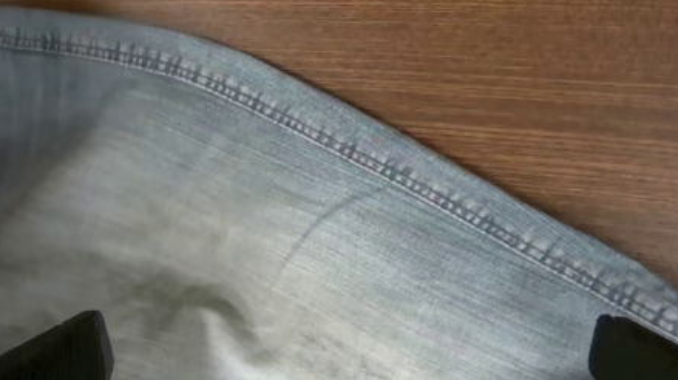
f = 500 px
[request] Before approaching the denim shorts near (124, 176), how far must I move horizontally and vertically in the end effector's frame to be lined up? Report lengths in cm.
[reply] 12.5 left, then 4.8 down
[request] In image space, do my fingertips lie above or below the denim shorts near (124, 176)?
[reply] below
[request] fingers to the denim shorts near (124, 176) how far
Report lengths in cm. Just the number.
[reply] 20.9
